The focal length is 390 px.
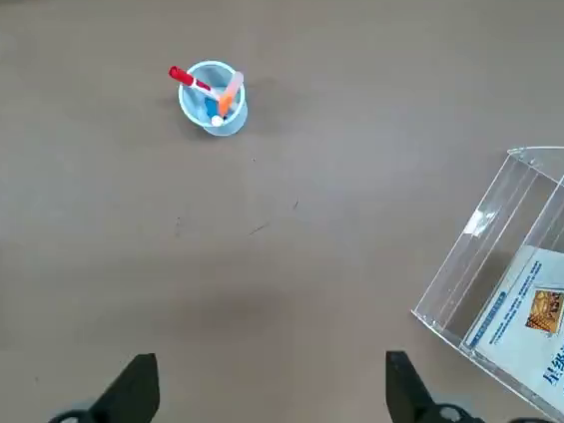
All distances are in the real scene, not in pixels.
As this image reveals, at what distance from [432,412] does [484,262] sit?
24.11 inches

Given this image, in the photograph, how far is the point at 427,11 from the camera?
0.618 meters

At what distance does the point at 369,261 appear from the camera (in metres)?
0.635

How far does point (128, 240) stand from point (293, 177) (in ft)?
0.955

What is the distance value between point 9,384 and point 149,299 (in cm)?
27.4

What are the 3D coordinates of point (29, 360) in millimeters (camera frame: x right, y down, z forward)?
(-420, 249, 649)

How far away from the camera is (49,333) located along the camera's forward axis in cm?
64.8

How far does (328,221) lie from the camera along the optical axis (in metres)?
0.634

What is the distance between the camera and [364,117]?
62.7cm

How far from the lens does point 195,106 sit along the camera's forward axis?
1.884 feet

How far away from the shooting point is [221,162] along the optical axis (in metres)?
0.634

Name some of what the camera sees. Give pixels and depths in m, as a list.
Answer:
- white booklet (555, 322): 0.447 m

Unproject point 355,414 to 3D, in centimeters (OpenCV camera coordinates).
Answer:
(12.6, 34.7, 64.5)

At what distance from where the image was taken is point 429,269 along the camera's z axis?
24.93 inches

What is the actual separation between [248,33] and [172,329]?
500mm
